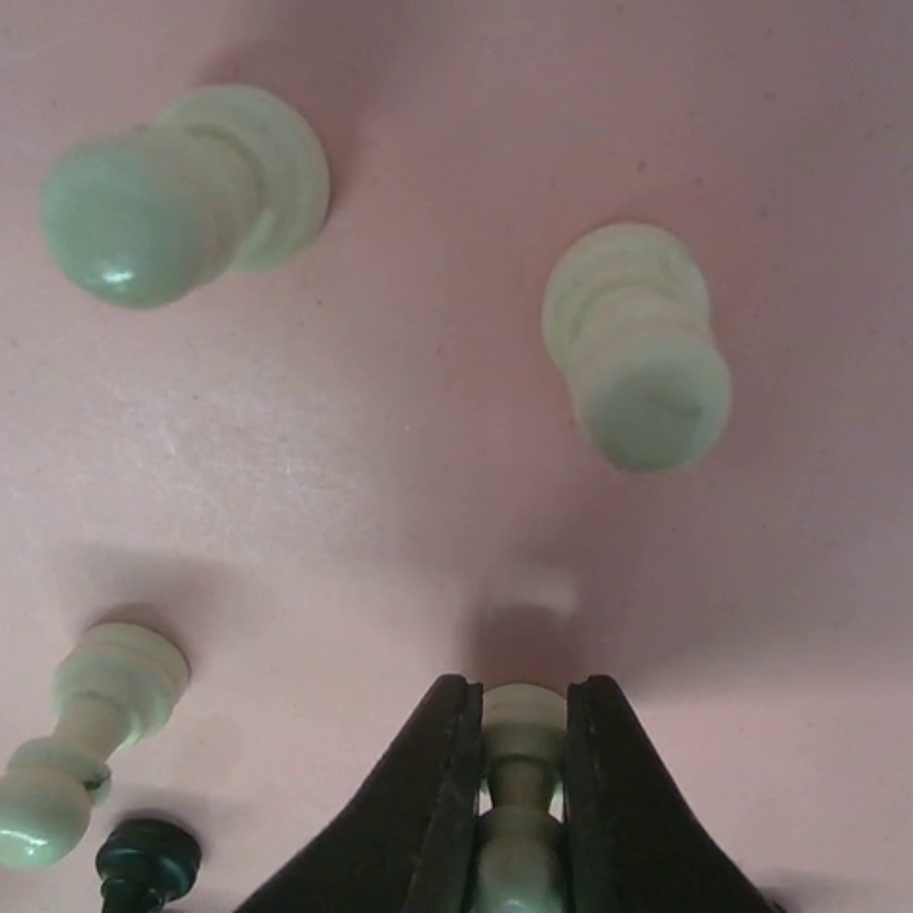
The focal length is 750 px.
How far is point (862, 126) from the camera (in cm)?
6.7
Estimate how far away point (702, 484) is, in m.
0.085
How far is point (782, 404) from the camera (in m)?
0.080
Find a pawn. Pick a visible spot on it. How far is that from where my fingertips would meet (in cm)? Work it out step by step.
Where the fingertips would meet: at (528, 719), depth ≈ 9.5 cm
Pawn: at (208, 191), depth ≈ 5.2 cm
Ahead = object depth − fingertip depth = 5.2 − 9.5 = -4.3 cm
Right of the fingertips ≈ -2.3 cm
Down from the fingertips ≈ -5.2 cm
Distance = √(ahead² + right² + down²) = √((-4.3)² + (-2.3)² + (-5.2)²) = 7.1 cm
